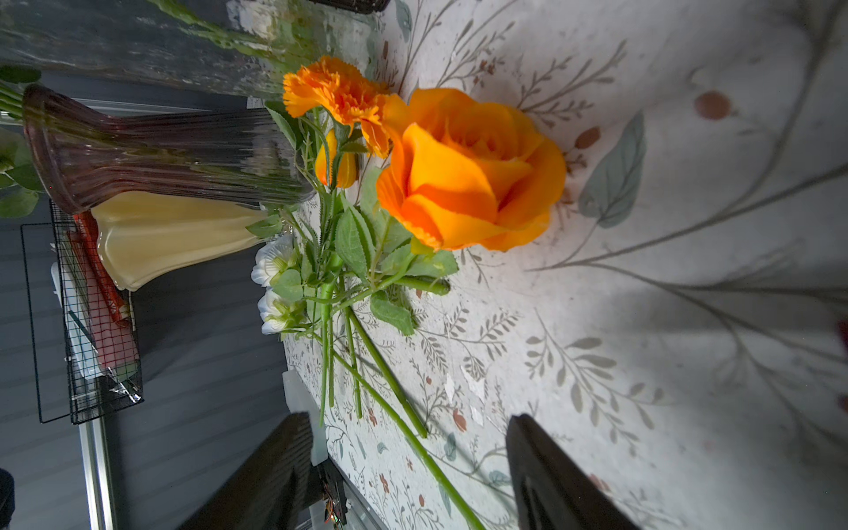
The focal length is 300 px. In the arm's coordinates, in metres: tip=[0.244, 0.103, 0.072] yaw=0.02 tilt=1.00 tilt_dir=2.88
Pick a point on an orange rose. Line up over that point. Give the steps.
Orange rose: at (472, 183)
Spot straight below the gripper: (540, 361)
Error right in the image ≈ 0.000 m
Error up in the image ≈ 0.071 m
Image right, in the arm's axes = (cos(yaw), sin(yaw)) = (cos(0.02), sin(0.02)) = (1.000, 0.020)
Image up, in the arm's axes = (-sin(yaw), cos(yaw)) = (-0.020, 1.000)
Move = error right × image right + error up × image up = 0.000 × (1.000, 0.020) + 0.071 × (-0.020, 1.000) = (-0.001, 0.071) m
Goal = tip + move = (0.244, 0.103) + (-0.001, 0.071) = (0.243, 0.174) m
Distance to move = √((-0.001)² + 0.071²) = 0.071 m
Lined up before the move (within 0.02 m)? 0.071 ≥ 0.02, so no
